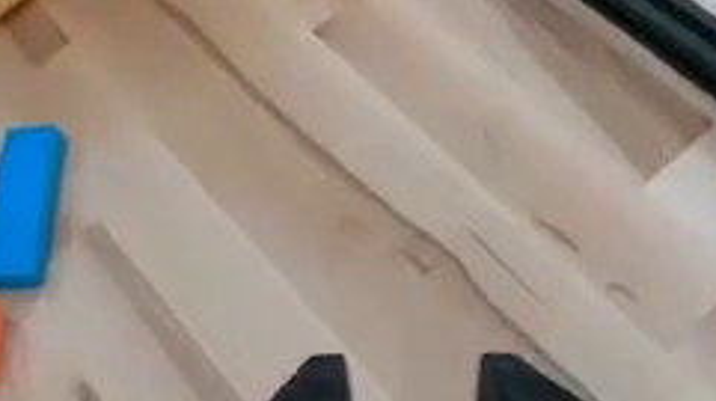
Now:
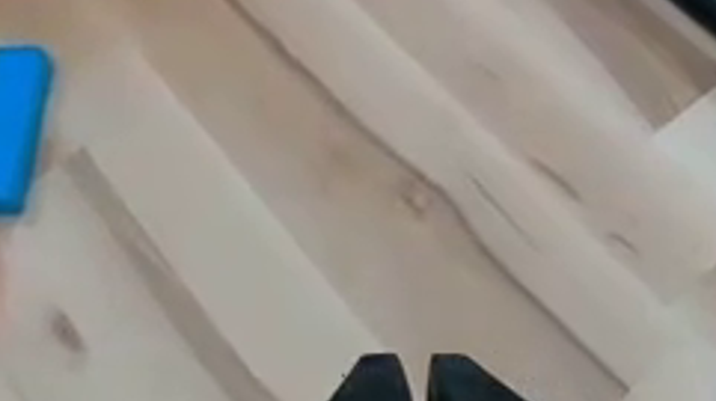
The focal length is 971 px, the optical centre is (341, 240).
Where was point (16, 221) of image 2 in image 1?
[37, 295]
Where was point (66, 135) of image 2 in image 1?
[82, 210]
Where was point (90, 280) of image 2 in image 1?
[111, 349]
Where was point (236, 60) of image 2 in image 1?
[242, 131]
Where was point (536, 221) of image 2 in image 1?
[536, 273]
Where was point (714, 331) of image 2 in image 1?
[713, 373]
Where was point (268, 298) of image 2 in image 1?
[283, 360]
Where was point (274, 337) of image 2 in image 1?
hidden
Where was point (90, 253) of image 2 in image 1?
[110, 323]
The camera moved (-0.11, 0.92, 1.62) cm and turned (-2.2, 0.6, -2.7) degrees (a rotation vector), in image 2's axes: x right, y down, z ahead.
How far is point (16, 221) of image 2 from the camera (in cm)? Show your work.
In image 1: (37, 295)
Lens distortion: small
Without the rotation = (37, 295) rotated by (2.2, -0.6, 2.7) degrees = (25, 243)
Parallax in y = 243 − 221 = 22 px
Pixels from centre = 243 − 240 = 3 px
Depth = (focal length × move down − pixels from centre × move ahead) / parallax = (971 × 0.92 − 3 × 1.62) / 22 = (893.32 − 4.86) / 22 = 888.46 / 22 = 40.4 cm
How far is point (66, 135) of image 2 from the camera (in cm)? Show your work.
In image 1: (82, 210)
Lens distortion: small
Without the rotation = (82, 210) rotated by (2.2, -0.6, 2.7) degrees = (73, 160)
Parallax in y = 160 − 135 = 25 px
Pixels from centre = 160 − 240 = -80 px
Depth = (focal length × move down − pixels from centre × move ahead) / parallax = (971 × 0.92 − (-80) × 1.62) / 25 = (893.32 − (-129.6)) / 25 = 1022.92 / 25 = 40.9 cm
